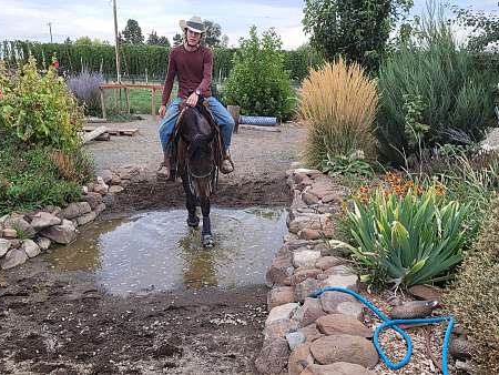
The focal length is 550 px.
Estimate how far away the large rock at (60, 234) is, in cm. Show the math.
Endpoints: (40, 234), (77, 234)
True size ~ 41.5 cm
Apparent size = 77 - 40 = 37 px
Distance from the camera = focal length * true size / apparent size = 550 * 41.5 / 37 = 616.9 cm
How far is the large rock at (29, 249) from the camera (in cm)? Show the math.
Endpoints: (24, 239), (36, 255)
True size ~ 21.5 cm
Apparent size = sqrt((36 - 24)**2 + (255 - 239)**2) = 20 px
Distance from the camera = focal length * true size / apparent size = 550 * 21.5 / 20 = 591.2 cm
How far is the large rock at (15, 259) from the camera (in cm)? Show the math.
Endpoints: (0, 265), (25, 252)
True size ~ 29.3 cm
Apparent size = sqrt((25 - 0)**2 + (265 - 252)**2) = 28 px
Distance from the camera = focal length * true size / apparent size = 550 * 29.3 / 28 = 575.5 cm
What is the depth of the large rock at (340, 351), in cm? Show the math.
Endpoints: (309, 348), (377, 353)
True size ~ 35.3 cm
Apparent size = sqrt((377 - 309)**2 + (353 - 348)**2) = 68 px
Distance from the camera = focal length * true size / apparent size = 550 * 35.3 / 68 = 285.5 cm
